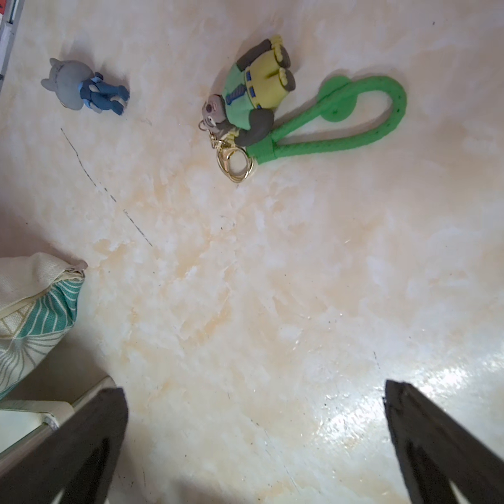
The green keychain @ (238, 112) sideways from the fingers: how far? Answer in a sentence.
The side-to-side move that centers the gripper on the green keychain @ (238, 112) is 1 cm left.

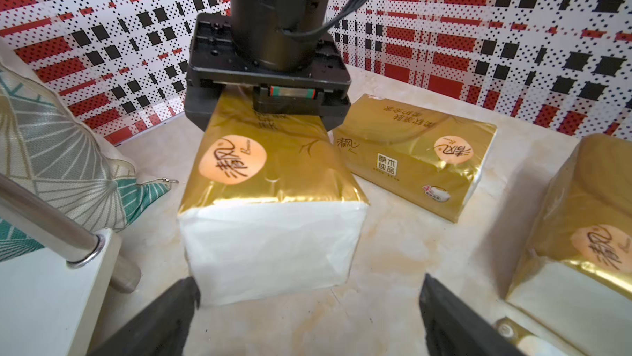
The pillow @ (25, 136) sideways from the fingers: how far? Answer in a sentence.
The side-to-side move that centers the gripper on the pillow @ (25, 136) is 24 cm left.

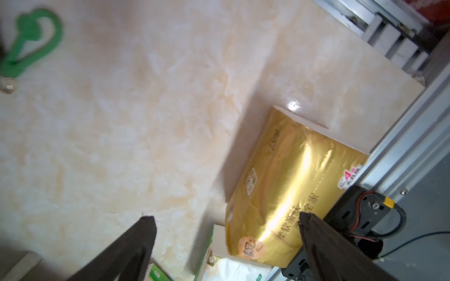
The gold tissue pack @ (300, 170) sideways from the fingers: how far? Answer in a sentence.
The side-to-side move that centers the gripper on the gold tissue pack @ (300, 170) is 7 cm right.

